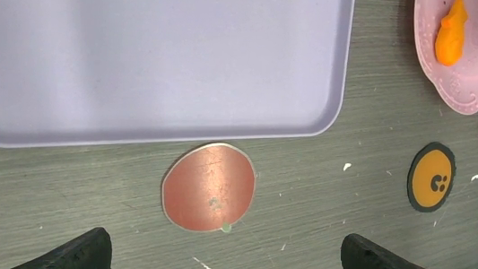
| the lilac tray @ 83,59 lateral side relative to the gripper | Left. |
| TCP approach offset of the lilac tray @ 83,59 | 0.158 meters. |
